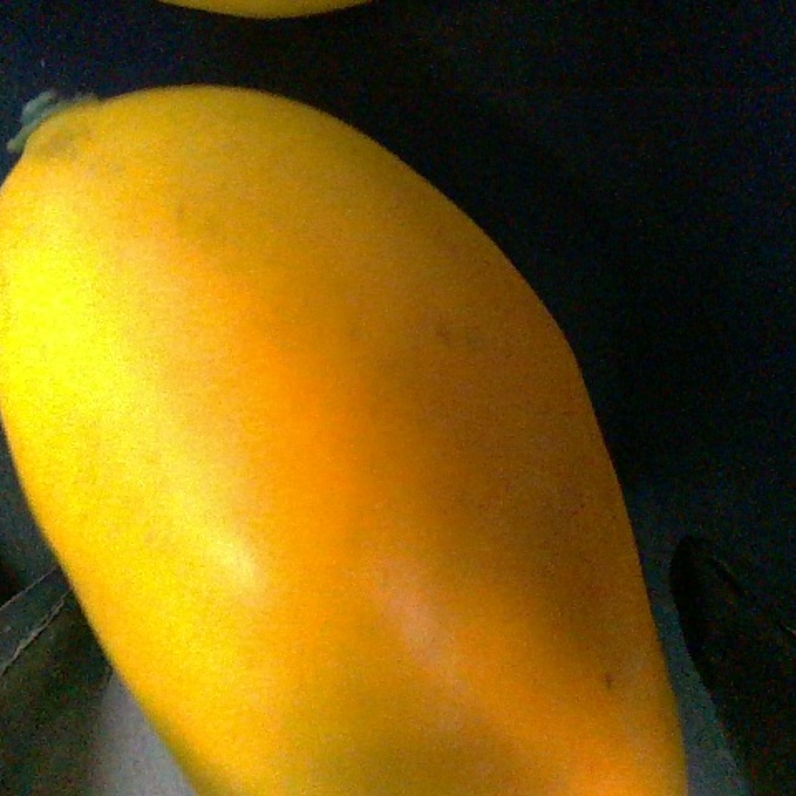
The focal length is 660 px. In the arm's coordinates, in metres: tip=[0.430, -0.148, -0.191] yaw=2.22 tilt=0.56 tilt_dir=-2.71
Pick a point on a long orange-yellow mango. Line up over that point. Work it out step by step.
Long orange-yellow mango: at (314, 463)
Spot straight below the gripper: (397, 554)
Offset right in the picture ≈ -0.017 m
Offset up in the picture ≈ 0.017 m
Picture right, in the arm's axes = (cos(yaw), sin(yaw)) = (cos(2.22), sin(2.22)) = (-0.605, 0.797)
Picture up, in the arm's axes = (-sin(yaw), cos(yaw)) = (-0.797, -0.605)
Move = offset right × picture right + offset up × picture up = -0.017 × (-0.605, 0.797) + 0.017 × (-0.797, -0.605) = (-0.003, -0.024) m
Goal = tip + move = (0.430, -0.148) + (-0.003, -0.024) = (0.427, -0.172) m
Distance to move = √((-0.003)² + (-0.024)²) = 0.024 m
Lined up already (within 0.02 m)? 0.024 ≥ 0.02, so no
